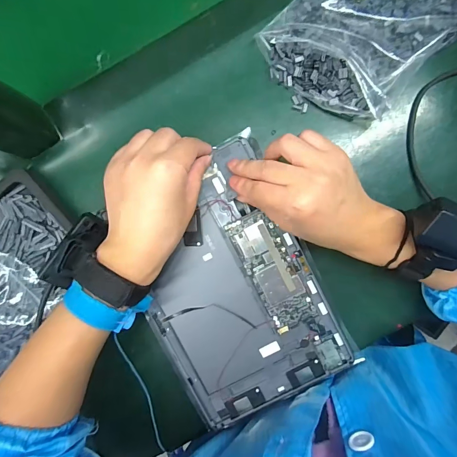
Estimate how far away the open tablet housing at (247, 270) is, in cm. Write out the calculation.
Endpoints: (216, 146), (328, 377)
True size ≈ 26.1 cm
Size in pixels = √((328 - 216)² + (377 - 146)²) = 257 px
Focal length ≈ 330 px
Depth = focal length · true size / size in pixels = 330 · 26.1 / 257 = 33.5 cm
